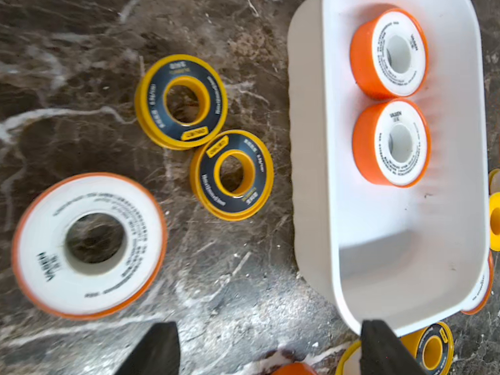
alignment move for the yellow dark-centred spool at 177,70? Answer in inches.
left 2.2 inches / up 1.4 inches
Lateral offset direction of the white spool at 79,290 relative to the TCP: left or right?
left
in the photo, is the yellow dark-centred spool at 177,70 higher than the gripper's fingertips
yes
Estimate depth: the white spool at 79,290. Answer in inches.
6.8 inches
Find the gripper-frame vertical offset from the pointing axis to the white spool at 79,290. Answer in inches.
down 2.0 inches
